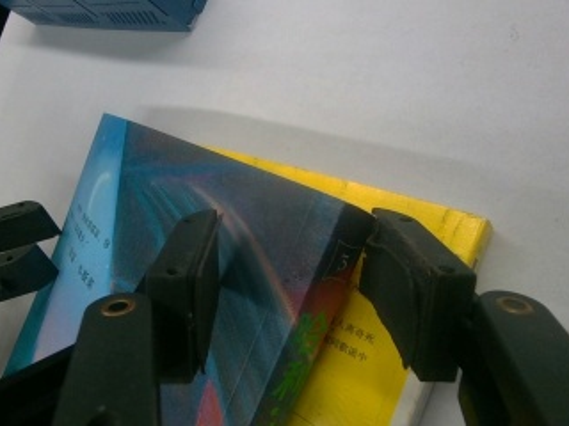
[request] Can you tell me which is farther away, the surface at column 120, row 254 or the surface at column 178, row 109?
[reply] The surface at column 178, row 109
[request] When you look at this photo, can you tell me which of the two, the surface at column 280, row 393 or the surface at column 445, row 23, is positioned farther away from the camera that took it?
[reply] The surface at column 445, row 23
[request] How far back from the lens is the surface at column 208, row 242?
[reply] 8.3 centimetres
[request] Report the point-to-point distance between the surface at column 445, row 23 and the surface at column 120, row 254.
[reply] 14.1 centimetres
[request] Depth to the surface at column 324, row 126, please.
[reply] 15.2 centimetres
[request] What's the as-the-crow-flies distance from the surface at column 280, row 393 to the surface at column 178, row 109?
[reply] 15.7 centimetres
[request] How far into the scene is the surface at column 173, row 394, counting from the camera?
[reply] 9.8 centimetres
